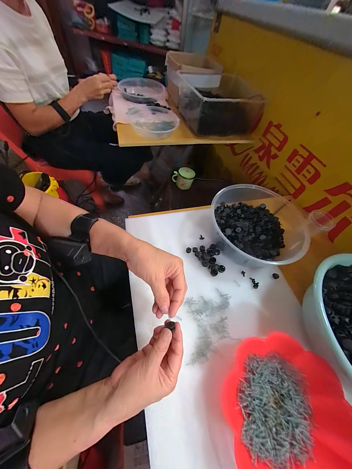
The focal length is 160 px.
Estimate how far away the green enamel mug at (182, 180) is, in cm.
87.4
